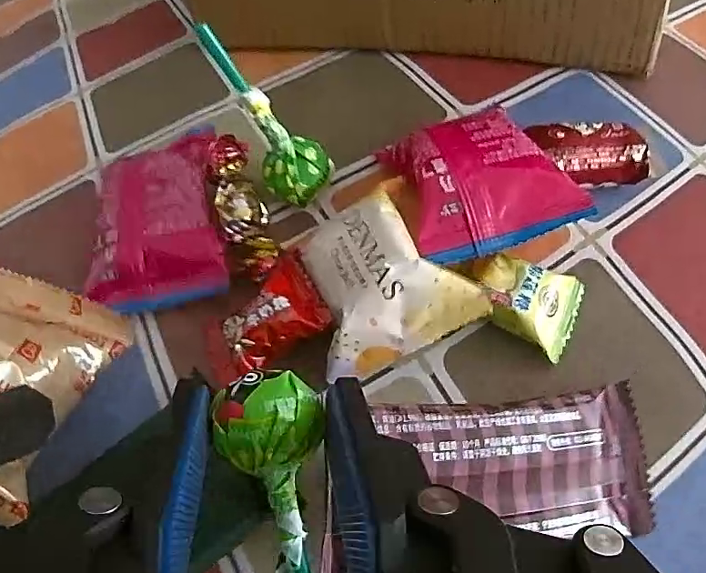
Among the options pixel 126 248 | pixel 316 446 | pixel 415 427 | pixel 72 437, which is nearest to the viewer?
pixel 316 446

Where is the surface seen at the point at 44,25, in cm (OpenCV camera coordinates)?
(-22.4, -19.3, 33.7)

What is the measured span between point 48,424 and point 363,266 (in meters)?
0.10

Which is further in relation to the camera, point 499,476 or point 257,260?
point 257,260

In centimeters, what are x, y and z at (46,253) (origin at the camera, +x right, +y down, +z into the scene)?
(-12.7, -1.2, 20.9)

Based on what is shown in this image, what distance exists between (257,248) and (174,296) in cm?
3.3

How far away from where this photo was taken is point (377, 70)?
0.823 feet

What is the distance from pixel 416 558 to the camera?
0.07 meters

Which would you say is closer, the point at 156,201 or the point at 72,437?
the point at 72,437

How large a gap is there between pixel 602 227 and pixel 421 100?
9.7cm

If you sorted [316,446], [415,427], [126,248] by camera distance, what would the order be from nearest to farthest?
[316,446]
[415,427]
[126,248]

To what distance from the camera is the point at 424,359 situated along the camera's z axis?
0.17 m

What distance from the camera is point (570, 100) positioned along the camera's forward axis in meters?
0.23

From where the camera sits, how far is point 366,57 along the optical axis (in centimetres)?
25.7

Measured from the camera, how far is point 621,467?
0.414 ft

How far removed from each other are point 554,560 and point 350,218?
11.8 cm

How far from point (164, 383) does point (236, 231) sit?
0.06 metres

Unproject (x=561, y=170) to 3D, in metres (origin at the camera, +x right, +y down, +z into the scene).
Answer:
(0.068, -0.035, 0.168)

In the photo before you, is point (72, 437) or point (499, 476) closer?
point (499, 476)

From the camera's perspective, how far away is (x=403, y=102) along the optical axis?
0.773 feet

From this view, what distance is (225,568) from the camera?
0.455ft

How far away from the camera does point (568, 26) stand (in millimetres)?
217

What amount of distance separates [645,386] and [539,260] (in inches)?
2.20
